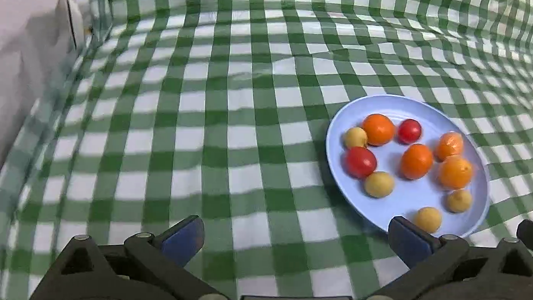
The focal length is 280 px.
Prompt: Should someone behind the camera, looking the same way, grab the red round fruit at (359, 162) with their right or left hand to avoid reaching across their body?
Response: right

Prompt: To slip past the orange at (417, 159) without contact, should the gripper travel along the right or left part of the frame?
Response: left

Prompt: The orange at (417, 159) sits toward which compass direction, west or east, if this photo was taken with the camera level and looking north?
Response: east

